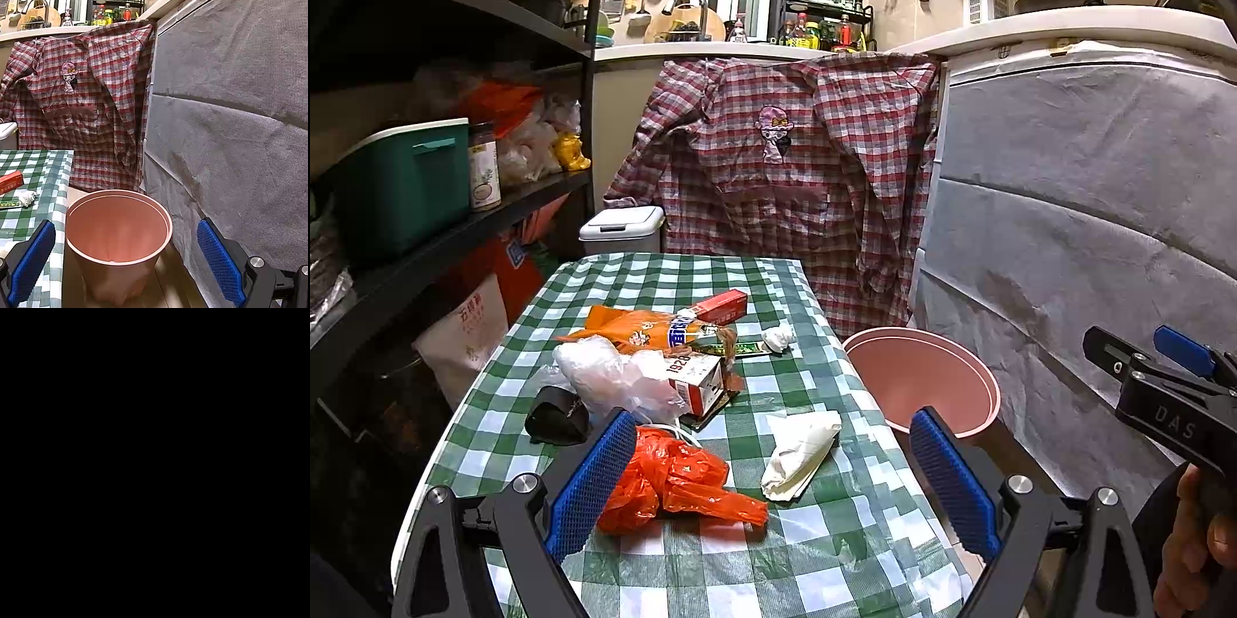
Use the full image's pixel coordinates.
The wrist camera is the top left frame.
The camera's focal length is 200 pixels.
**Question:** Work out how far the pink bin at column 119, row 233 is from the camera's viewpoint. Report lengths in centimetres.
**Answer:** It's roughly 56.3 cm from the lens.

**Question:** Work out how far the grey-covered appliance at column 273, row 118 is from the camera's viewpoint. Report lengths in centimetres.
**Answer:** It's roughly 20.5 cm from the lens.

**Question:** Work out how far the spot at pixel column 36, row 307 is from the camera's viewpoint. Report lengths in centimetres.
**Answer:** It's roughly 17.1 cm from the lens.

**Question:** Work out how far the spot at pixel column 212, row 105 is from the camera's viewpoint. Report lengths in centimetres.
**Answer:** It's roughly 32.8 cm from the lens.

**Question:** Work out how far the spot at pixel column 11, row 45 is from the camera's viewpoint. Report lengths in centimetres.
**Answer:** It's roughly 71.6 cm from the lens.

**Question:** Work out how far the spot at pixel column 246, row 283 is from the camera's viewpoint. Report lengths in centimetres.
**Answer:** It's roughly 6.5 cm from the lens.

